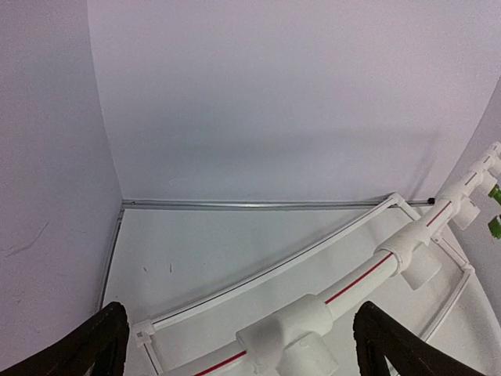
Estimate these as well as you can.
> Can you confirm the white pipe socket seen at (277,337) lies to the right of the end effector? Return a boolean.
true
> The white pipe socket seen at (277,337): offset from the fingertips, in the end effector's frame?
right 2.1 cm, down 6.6 cm, forward 3.1 cm
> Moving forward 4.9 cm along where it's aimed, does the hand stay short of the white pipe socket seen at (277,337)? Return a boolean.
false
